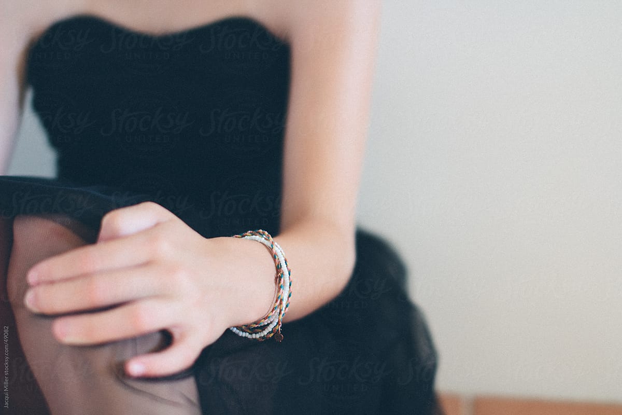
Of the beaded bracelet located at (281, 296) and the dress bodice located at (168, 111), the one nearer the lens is the beaded bracelet.
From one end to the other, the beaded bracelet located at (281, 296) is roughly 6.9 centimetres.
